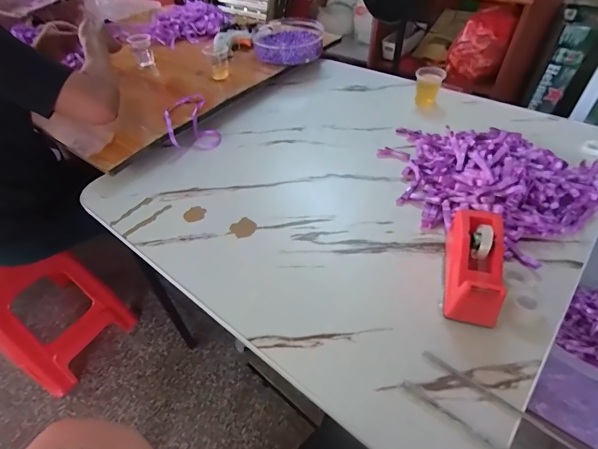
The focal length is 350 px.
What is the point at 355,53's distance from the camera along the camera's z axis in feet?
7.278

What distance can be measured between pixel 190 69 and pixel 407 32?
1172 millimetres

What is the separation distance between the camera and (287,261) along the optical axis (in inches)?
21.36

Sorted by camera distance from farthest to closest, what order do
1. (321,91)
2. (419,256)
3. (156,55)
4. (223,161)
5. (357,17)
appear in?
(357,17) > (156,55) > (321,91) > (223,161) > (419,256)

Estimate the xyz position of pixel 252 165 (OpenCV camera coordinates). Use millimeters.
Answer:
(-105, -125, 762)

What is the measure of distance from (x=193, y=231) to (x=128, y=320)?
1.016 meters

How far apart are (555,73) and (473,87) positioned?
333mm

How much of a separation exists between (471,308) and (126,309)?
1.337 m

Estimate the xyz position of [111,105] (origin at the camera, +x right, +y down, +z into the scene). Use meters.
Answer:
(-0.414, -0.260, 0.763)

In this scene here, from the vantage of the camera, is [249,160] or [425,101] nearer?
[249,160]

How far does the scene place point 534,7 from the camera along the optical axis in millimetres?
1351

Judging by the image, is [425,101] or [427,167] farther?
[425,101]

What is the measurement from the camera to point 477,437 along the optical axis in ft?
1.174

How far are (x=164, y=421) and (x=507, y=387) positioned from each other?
3.357 ft

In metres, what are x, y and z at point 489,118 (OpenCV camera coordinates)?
(0.421, -0.233, 0.820)

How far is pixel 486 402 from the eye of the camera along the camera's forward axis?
0.383m

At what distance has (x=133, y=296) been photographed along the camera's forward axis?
4.478 ft

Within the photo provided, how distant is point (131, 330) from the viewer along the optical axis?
1.271 meters

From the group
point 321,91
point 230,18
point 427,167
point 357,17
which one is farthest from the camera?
point 357,17

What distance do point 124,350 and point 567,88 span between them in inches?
84.62

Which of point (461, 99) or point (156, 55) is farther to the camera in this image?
point (156, 55)

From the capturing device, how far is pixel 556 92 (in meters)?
1.670

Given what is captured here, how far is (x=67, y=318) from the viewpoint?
51.87 inches
